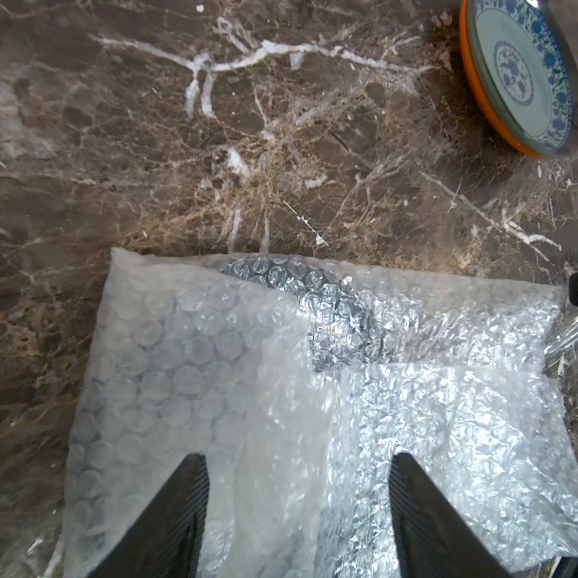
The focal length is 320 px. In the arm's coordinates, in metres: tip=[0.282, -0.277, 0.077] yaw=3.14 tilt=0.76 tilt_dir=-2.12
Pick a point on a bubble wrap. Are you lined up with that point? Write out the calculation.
Bubble wrap: at (295, 368)
Spot straight below the gripper: (236, 424)
Offset right in the image: about 0.013 m
Offset up in the image: about 0.026 m
Image right, in the arm's axes = (cos(yaw), sin(yaw)) = (cos(3.14), sin(3.14)) = (-1.000, 0.002)
Image up, in the arm's axes = (-sin(yaw), cos(yaw)) = (-0.002, -1.000)
Move = offset right * image right + offset up * image up = 0.013 * (-1.000, 0.002) + 0.026 * (-0.002, -1.000) = (-0.013, -0.026) m
Target = tip + move = (0.282, -0.277) + (-0.013, -0.026) = (0.269, -0.303) m
Distance to move = sqrt((-0.013)^2 + (-0.026)^2) = 0.029 m
Lined up (within 0.02 m)? 0.029 >= 0.02, so no
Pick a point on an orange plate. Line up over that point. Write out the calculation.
Orange plate: at (520, 147)
Spot straight below the gripper: (236, 424)
Offset right in the image: about 0.214 m
Offset up in the image: about 0.175 m
Image right, in the arm's axes = (cos(yaw), sin(yaw)) = (cos(3.14), sin(3.14)) = (-1.000, 0.002)
Image up, in the arm's axes = (-sin(yaw), cos(yaw)) = (-0.002, -1.000)
Move = offset right * image right + offset up * image up = 0.214 * (-1.000, 0.002) + 0.175 * (-0.002, -1.000) = (-0.214, -0.175) m
Target = tip + move = (0.282, -0.277) + (-0.214, -0.175) = (0.068, -0.452) m
Distance to move = sqrt((-0.214)^2 + (-0.175)^2) = 0.276 m
Lined up before the move (within 0.02 m)? 0.276 >= 0.02, so no
